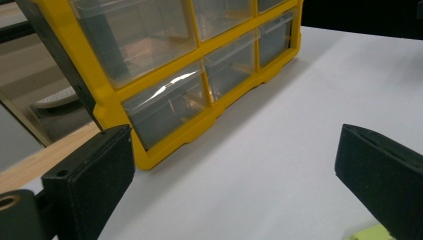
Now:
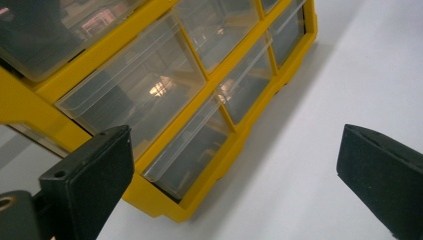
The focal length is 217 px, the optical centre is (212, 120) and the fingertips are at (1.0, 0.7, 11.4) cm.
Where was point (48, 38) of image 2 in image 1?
out of view
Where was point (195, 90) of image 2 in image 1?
[185, 51]
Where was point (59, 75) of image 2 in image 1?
out of view
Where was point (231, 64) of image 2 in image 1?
[222, 42]
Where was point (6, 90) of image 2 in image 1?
out of view
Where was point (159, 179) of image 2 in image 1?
[134, 115]
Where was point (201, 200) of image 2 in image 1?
[166, 156]
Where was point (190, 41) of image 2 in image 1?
[192, 9]
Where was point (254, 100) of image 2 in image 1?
[234, 88]
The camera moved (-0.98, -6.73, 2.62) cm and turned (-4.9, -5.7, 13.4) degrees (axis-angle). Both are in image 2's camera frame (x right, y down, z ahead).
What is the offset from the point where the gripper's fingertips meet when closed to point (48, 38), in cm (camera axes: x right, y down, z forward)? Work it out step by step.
Same point in image 1: out of view, so can't triangulate
Depth by eye ≈ 13.7 cm
Right of the camera = (x - centre x) × depth / focal length = (48 - 212) × 13.7 / 217 = -10.4 cm
Down from the camera = (y - centre y) × depth / focal length = (38 - 120) × 13.7 / 217 = -5.2 cm
Offset = (right, down, depth) - fingertips = (-10.4, -5.2, 13.7) - (1.0, 0.7, 11.4) = (-11.4, -5.9, 2.3) cm
Between the fingers? no
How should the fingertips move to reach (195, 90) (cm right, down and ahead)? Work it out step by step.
Same point in image 1: (185, 51)
Lens distortion: small
Without the rotation = (185, 51) rotated by (4.9, 5.7, -13.4) degrees = (188, 37)
Disparity in y = 37 - 90 = -53 px
Pixels from centre = 37 - 120 = -83 px
Depth = (focal length × move down - pixels from centre × move ahead) / disparity = (217 × (-6.73) - (-83) × 2.62) / (-53) = (-1460.41 - (-217.46)) / (-53) = -1242.95 / (-53) = 23.5 cm
Right of the camera = (x - centre x) × depth / focal length = (195 - 212) × 23.5 / 217 = -1.8 cm
Down from the camera = (y - centre y) × depth / focal length = (90 - 120) × 23.5 / 217 = -3.2 cm
Offset = (right, down, depth) - fingertips = (-1.8, -3.2, 23.5) - (1.0, 0.7, 11.4) = (-2.8, -3.9, 12.1) cm
Between the fingers? no
